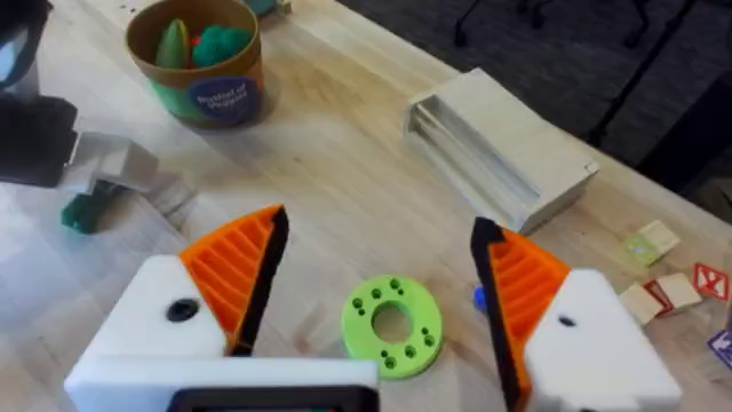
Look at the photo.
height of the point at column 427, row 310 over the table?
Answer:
Approximately 2.0 cm.
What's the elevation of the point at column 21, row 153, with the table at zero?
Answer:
Approximately 14.2 cm.
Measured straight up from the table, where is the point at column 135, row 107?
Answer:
Approximately 0.0 cm.
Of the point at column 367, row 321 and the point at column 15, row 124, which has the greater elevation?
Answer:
The point at column 15, row 124.
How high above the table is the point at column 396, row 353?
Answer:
Approximately 1.9 cm.
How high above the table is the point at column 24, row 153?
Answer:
Approximately 14.1 cm.
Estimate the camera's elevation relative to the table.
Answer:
Approximately 37.6 cm.
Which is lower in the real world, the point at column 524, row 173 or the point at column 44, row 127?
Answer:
The point at column 524, row 173.
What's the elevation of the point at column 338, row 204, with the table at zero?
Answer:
Approximately 0.0 cm.
